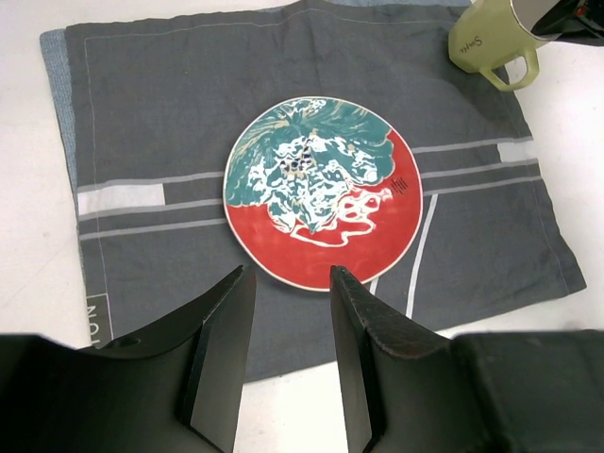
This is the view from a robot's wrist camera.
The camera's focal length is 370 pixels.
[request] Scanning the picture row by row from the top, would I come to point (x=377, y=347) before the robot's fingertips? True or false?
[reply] False
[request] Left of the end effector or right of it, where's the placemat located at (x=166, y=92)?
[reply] left
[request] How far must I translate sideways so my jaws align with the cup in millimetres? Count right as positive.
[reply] 207
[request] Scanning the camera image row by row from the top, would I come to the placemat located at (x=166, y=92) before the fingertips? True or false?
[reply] True
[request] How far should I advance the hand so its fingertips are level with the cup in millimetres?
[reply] 331
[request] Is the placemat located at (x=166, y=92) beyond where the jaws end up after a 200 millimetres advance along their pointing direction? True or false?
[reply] True
